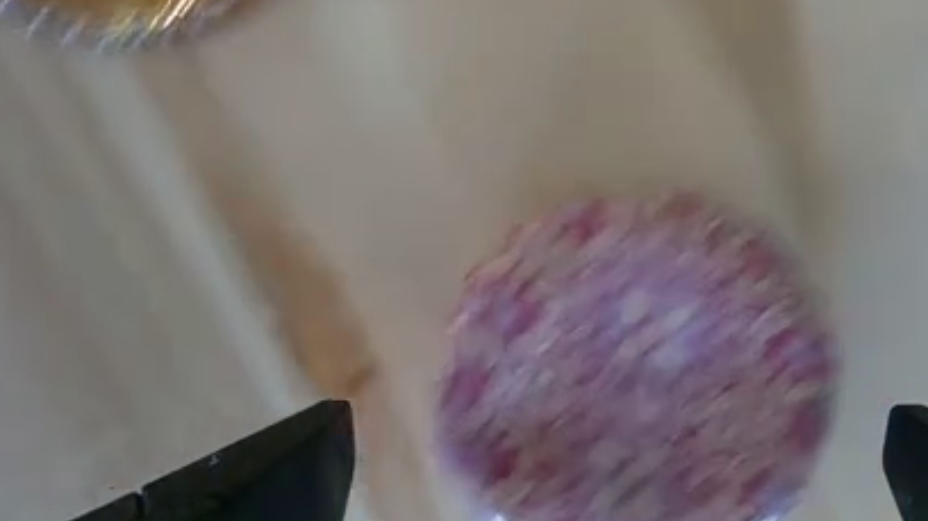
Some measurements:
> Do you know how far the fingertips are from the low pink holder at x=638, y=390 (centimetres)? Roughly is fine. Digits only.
1
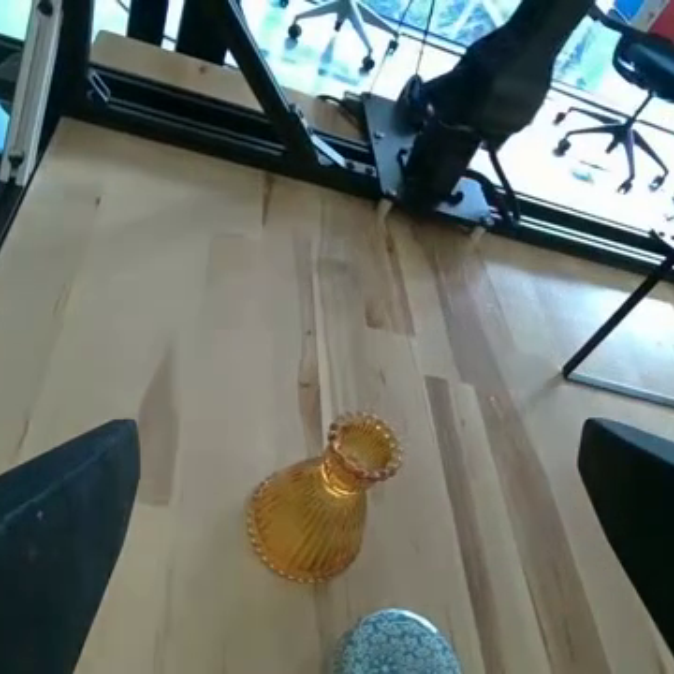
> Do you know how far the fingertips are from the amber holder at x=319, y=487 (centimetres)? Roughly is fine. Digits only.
22
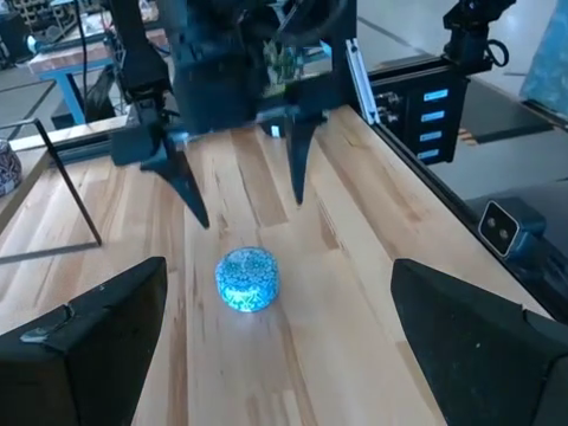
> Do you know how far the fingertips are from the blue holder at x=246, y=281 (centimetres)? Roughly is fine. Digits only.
26
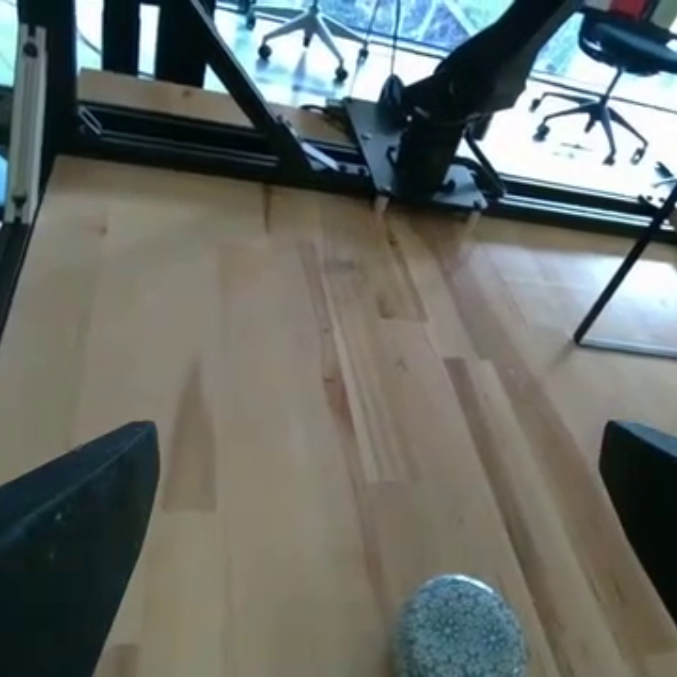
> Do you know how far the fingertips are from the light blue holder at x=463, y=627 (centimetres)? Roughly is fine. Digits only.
22
